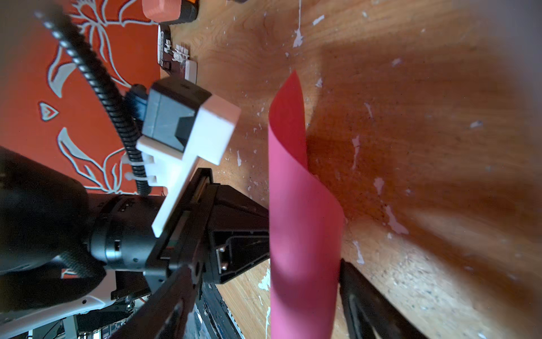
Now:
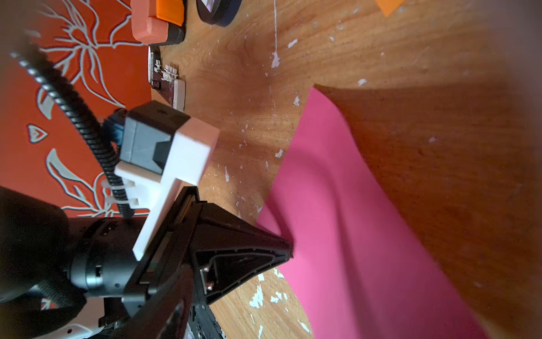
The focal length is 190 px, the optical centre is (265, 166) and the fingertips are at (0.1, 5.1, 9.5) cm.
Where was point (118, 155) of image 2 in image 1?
[139, 130]
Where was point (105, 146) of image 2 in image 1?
[126, 120]
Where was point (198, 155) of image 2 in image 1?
[221, 132]
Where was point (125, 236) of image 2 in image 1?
[143, 213]
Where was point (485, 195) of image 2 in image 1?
[532, 185]
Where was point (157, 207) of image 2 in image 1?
[177, 184]
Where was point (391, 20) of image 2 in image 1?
out of view
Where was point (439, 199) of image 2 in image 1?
[476, 188]
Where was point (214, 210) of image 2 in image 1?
[230, 192]
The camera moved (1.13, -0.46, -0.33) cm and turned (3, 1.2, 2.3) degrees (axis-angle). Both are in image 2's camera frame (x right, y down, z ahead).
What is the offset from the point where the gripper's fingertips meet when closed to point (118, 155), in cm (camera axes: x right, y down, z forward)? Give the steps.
Match in image 1: (139, 130)
Lens distortion: small
Without the rotation = (139, 130) rotated by (-3, -1.2, -2.3) degrees = (133, 145)
Parallax in x = 133 - 118 = 15 px
Pixels from centre = 133 - 265 = -132 px
Depth = (focal length * move right - pixels from centre * move ahead) / parallax = (190 * 1.13 - (-132) * (-0.33)) / 15 = (214.7 - 43.56) / 15 = 171.14 / 15 = 11.4 cm
Right of the camera = (x - centre x) * depth / focal length = (118 - 265) * 11.4 / 190 = -8.8 cm
Down from the camera = (y - centre y) * depth / focal length = (155 - 166) * 11.4 / 190 = -0.7 cm
Offset = (right, down, depth) - fingertips = (-8.8, -0.7, 11.4) - (0.1, 5.1, 9.5) = (-8.9, -5.8, 1.9) cm
Between the fingers? no
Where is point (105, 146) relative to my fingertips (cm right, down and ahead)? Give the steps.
Match in image 1: (126, 120)
Lens distortion: small
Without the rotation = (126, 120) rotated by (-3, -1.2, -2.3) degrees = (120, 135)
Parallax in x = 120 - 105 = 15 px
Pixels from centre = 120 - 265 = -145 px
Depth = (focal length * move right - pixels from centre * move ahead) / parallax = (190 * 1.13 - (-145) * (-0.33)) / 15 = (214.7 - 47.85) / 15 = 166.85 / 15 = 11.1 cm
Right of the camera ≈ -9.4 cm
Down from the camera ≈ -1.0 cm
Offset = (right, down, depth) - fingertips = (-9.4, -1.0, 11.1) - (0.1, 5.1, 9.5) = (-9.5, -6.1, 1.6) cm
Between the fingers? no
